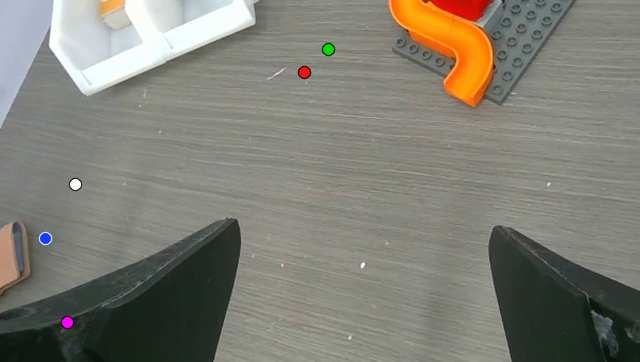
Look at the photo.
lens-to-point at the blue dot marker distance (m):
0.584
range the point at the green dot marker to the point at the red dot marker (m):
0.037
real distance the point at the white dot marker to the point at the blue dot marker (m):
0.072
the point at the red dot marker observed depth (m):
0.504
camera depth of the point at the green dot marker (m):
0.501
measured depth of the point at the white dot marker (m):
0.594
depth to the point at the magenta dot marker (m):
0.074
